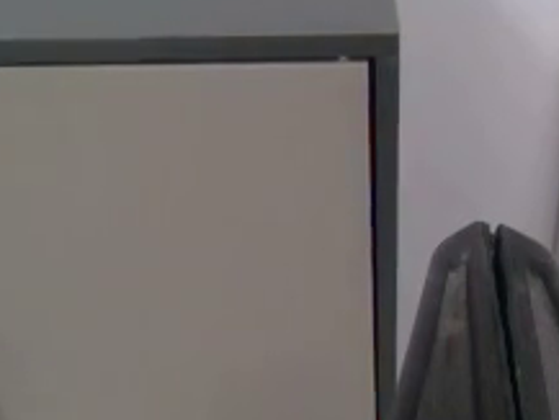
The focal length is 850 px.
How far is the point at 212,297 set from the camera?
0.428 metres

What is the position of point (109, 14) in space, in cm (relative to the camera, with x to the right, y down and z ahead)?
(-7.0, -8.2, 38.7)

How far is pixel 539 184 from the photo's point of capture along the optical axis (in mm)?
712

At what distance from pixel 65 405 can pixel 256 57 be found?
230 millimetres

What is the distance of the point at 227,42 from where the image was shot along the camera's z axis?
360 millimetres

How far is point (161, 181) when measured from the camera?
0.393 meters

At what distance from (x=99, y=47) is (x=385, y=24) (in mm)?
115

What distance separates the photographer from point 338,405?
0.467m

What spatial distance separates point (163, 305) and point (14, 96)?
4.69 inches

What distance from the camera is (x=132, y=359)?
45.5 cm

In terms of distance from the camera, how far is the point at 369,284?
41.6 centimetres

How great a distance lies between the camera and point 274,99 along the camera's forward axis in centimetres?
36.7

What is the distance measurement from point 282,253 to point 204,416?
12.3 cm

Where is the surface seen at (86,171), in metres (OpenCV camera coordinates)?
(-0.083, -0.016, 0.394)

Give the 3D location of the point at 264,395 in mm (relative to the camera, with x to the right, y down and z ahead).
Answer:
(-9, 101, 466)

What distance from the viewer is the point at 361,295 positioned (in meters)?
0.421

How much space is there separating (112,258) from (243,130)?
0.314 feet

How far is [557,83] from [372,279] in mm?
329
